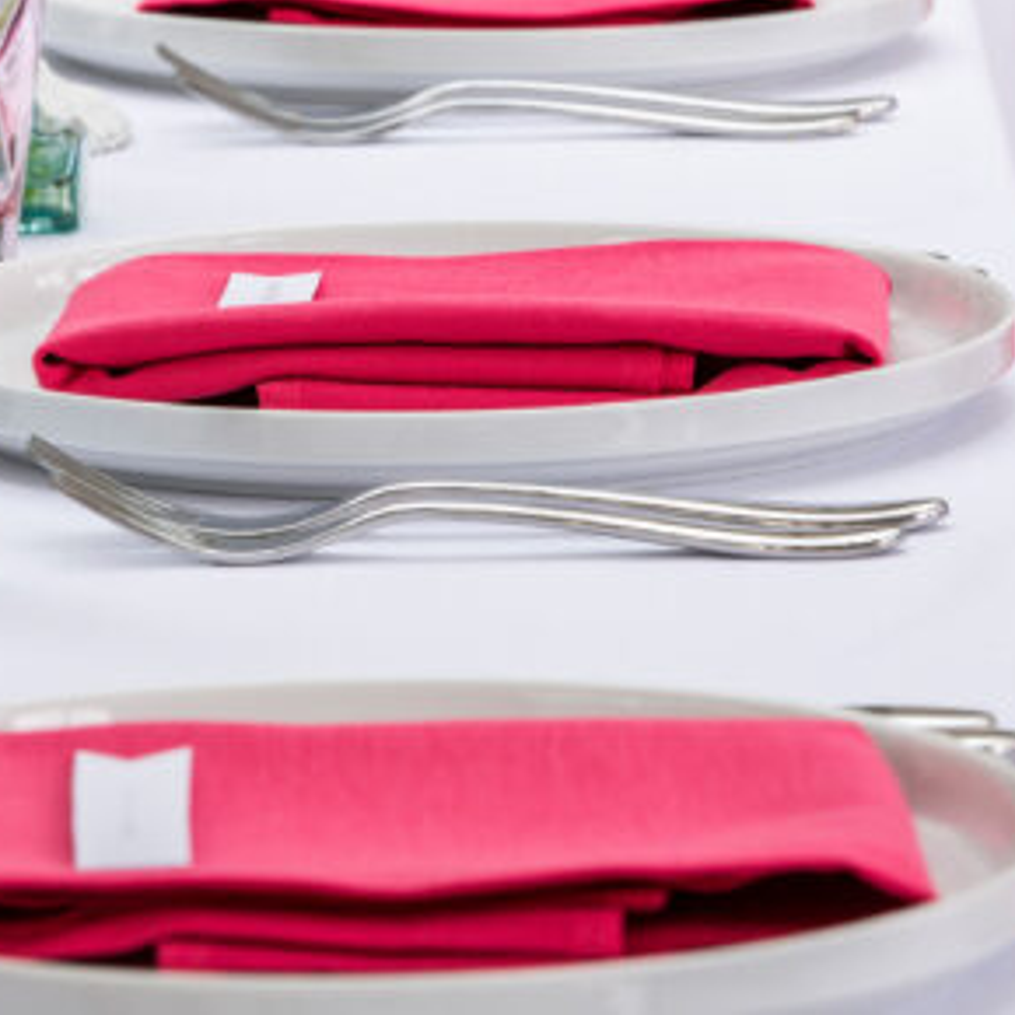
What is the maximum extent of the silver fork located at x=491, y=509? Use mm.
204mm
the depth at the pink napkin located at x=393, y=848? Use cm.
106.5cm
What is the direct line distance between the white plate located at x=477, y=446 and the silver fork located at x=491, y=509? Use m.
0.045m
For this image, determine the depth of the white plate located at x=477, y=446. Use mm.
1335mm
